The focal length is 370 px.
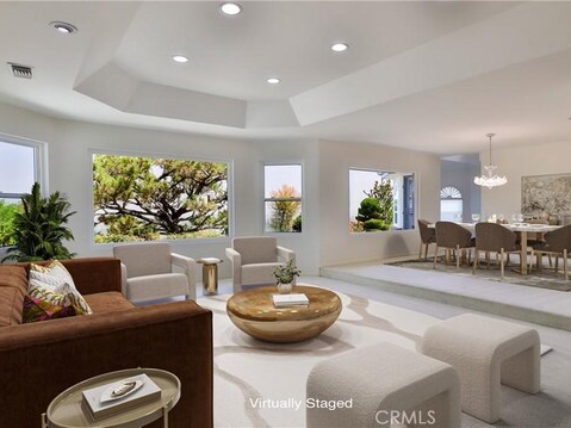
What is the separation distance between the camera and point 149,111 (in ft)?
15.7

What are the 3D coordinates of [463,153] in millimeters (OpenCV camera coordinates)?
(3988, -1361, 8202)

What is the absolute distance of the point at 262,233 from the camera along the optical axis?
680 cm

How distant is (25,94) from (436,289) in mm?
5263

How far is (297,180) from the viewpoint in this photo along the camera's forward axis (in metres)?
6.81

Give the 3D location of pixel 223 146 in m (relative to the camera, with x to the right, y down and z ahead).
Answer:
(-1.06, -1.17, 6.48)

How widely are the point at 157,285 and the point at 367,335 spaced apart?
7.71 feet

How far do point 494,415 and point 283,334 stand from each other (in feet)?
5.37

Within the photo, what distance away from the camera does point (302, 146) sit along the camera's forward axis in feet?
21.9

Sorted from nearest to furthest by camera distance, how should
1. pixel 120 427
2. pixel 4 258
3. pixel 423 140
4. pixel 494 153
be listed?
pixel 120 427, pixel 4 258, pixel 423 140, pixel 494 153

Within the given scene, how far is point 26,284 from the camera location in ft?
8.87

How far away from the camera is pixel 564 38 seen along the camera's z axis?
278cm

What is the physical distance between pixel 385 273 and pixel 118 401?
16.8ft

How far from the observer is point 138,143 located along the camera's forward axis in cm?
575

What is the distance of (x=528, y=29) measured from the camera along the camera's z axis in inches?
114

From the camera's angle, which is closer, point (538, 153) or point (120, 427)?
point (120, 427)

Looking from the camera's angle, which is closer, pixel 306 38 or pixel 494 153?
pixel 306 38

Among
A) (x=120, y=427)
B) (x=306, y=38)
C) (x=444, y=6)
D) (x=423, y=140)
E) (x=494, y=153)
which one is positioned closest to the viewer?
(x=120, y=427)

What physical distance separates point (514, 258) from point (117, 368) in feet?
26.0

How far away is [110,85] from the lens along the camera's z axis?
4.22 meters

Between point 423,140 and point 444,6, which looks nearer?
point 444,6

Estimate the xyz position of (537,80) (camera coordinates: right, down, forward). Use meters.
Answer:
(2.44, -1.29, 3.52)

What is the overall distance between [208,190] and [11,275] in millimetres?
3944
